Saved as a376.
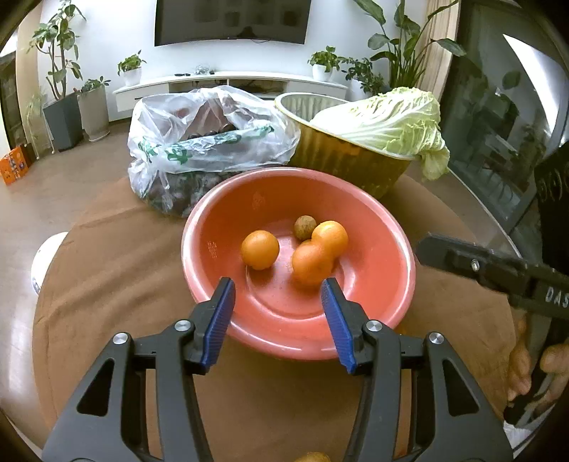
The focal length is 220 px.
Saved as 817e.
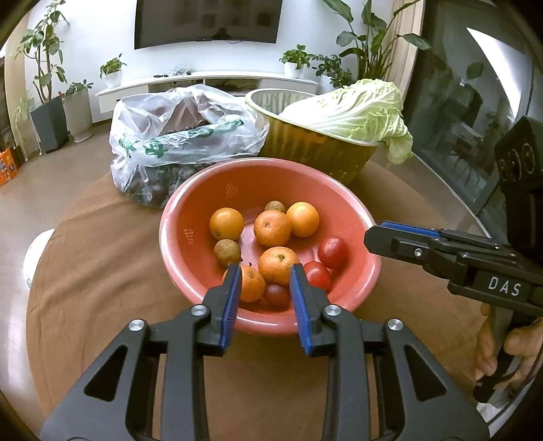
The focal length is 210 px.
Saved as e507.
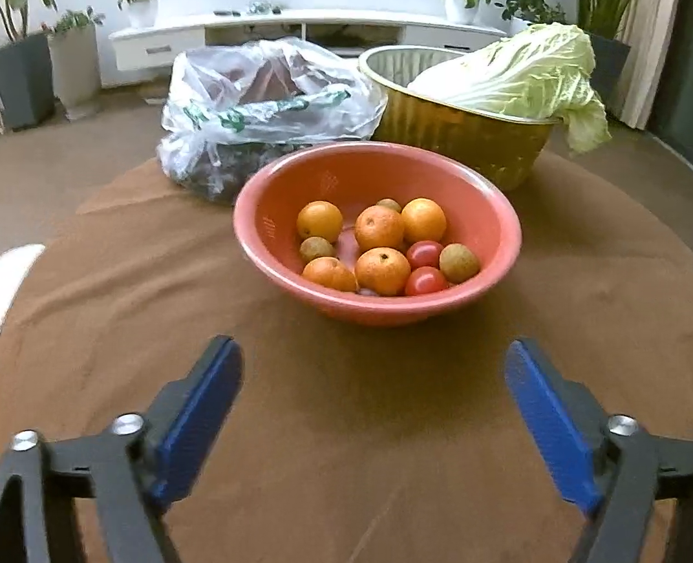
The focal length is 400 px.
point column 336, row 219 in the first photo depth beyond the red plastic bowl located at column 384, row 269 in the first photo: 0.066 meters
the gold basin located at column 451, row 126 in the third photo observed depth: 0.373 meters
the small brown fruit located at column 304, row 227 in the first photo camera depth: 0.259 meters
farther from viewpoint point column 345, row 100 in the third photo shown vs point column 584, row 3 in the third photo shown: point column 584, row 3 in the third photo shown
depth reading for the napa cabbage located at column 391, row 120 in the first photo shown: 0.259 meters
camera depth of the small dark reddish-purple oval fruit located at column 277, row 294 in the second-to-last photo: 0.189 meters
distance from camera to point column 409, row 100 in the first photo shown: 0.252 meters
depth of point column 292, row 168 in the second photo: 0.269 meters
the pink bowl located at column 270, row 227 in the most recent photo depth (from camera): 0.318 meters
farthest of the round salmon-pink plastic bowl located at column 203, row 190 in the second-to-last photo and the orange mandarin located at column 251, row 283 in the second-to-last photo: the round salmon-pink plastic bowl
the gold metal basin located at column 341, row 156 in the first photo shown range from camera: 0.278 meters
